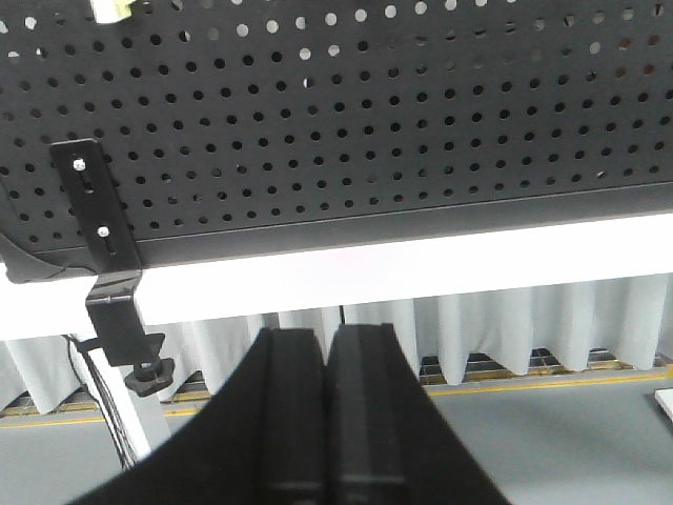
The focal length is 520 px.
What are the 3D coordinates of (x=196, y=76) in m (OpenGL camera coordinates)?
(-0.071, 0.085, -0.285)

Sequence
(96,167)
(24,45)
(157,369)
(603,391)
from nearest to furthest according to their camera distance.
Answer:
(24,45), (96,167), (157,369), (603,391)

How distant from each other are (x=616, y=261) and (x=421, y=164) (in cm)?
13.7

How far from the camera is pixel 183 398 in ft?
4.399

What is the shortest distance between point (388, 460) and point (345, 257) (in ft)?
0.876

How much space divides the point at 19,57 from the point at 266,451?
0.285m

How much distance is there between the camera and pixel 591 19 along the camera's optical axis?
0.906 feet

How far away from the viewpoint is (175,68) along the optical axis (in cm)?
28.3

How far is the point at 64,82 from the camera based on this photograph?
11.26 inches

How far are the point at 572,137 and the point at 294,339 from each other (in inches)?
10.39

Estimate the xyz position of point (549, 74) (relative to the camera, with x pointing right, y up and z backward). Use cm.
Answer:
(12.5, 8.7, -28.9)

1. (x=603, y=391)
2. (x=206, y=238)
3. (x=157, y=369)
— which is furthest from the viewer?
(x=603, y=391)

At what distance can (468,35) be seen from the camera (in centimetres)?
27.8

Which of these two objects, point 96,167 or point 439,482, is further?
point 96,167

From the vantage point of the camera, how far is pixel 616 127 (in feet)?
1.000

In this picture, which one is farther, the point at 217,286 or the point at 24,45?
the point at 217,286

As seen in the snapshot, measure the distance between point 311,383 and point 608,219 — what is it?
1.009ft

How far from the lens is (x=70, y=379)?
4.487 feet

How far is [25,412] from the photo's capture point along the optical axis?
1347mm

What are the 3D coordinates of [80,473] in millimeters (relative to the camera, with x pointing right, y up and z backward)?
(-557, -556, -1188)

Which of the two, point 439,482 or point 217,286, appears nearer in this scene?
point 439,482

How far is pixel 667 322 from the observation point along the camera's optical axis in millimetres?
1272

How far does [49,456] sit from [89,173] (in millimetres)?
1210
